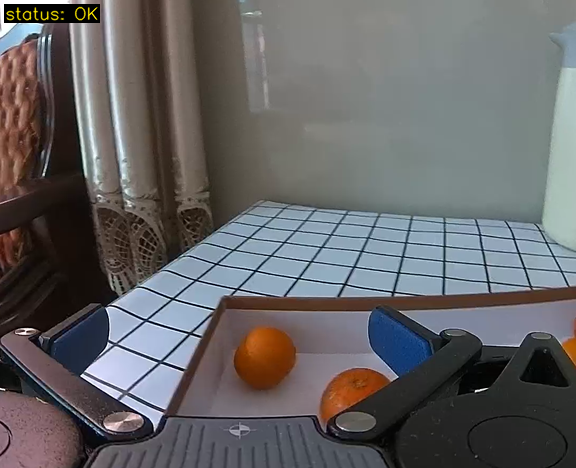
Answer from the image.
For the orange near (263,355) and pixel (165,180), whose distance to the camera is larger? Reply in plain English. In terms of distance to the camera, between the orange near (263,355) and pixel (165,180) the larger belongs to pixel (165,180).
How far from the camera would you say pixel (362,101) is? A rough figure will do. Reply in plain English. Pixel (362,101) is at a depth of 55 cm.
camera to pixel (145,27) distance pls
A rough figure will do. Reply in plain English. Pixel (145,27) sits 52 cm from the camera.
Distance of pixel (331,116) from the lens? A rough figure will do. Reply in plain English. Pixel (331,116) is at a depth of 58 cm.
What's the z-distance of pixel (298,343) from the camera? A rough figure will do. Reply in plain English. From the viewpoint of this photo, pixel (298,343) is 27 cm away.
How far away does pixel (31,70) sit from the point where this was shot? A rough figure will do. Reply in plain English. From the viewpoint of this photo, pixel (31,70) is 59 cm away.
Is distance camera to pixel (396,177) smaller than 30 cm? no
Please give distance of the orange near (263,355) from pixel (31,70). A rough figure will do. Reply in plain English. The vector from the orange near (263,355) to pixel (31,70) has a length of 70 cm.
